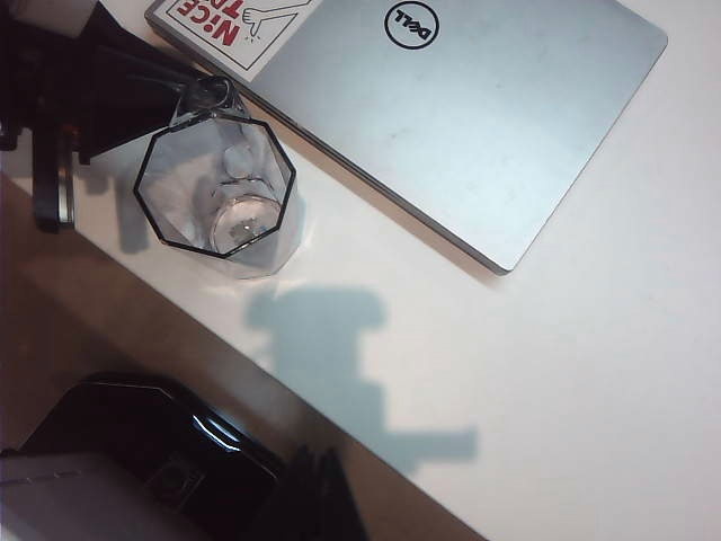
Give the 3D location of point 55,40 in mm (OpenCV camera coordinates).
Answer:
(-138, -102, 228)

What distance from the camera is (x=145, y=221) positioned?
0.36 m

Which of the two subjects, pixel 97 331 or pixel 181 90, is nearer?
pixel 181 90

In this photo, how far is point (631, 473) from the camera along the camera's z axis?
34.0 centimetres

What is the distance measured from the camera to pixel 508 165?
0.36m

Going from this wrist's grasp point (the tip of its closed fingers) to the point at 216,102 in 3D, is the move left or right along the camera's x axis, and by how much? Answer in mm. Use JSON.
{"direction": "left", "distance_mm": 73}

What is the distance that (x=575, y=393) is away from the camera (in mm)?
350

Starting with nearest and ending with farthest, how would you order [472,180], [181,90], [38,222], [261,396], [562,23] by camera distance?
[38,222] < [181,90] < [472,180] < [562,23] < [261,396]

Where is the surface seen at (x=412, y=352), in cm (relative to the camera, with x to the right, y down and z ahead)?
(3.2, 5.7, 35.2)

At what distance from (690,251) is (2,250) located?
132.1 centimetres

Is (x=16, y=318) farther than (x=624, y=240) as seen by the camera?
Yes

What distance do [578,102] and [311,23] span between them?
202mm

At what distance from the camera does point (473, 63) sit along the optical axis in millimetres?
375

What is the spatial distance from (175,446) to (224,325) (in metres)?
0.71

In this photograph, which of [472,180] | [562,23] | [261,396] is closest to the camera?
[472,180]

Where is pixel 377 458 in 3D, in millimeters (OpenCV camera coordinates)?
(7, 125, 340)

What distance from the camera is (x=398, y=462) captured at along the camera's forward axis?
13.27 inches

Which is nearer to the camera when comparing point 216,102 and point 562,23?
point 216,102

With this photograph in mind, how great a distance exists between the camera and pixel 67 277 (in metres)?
1.15

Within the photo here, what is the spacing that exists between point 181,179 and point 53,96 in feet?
0.24

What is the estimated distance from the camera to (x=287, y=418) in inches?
43.71

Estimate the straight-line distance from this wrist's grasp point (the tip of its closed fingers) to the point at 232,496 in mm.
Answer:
930

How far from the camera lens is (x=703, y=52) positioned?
40.8 centimetres

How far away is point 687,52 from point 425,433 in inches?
14.20

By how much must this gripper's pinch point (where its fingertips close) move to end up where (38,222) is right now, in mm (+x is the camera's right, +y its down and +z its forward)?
(-144, -59, 145)

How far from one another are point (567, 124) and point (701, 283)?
14.9 centimetres

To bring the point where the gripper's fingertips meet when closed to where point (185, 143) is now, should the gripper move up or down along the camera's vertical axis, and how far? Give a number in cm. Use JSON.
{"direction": "up", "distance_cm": 10.7}
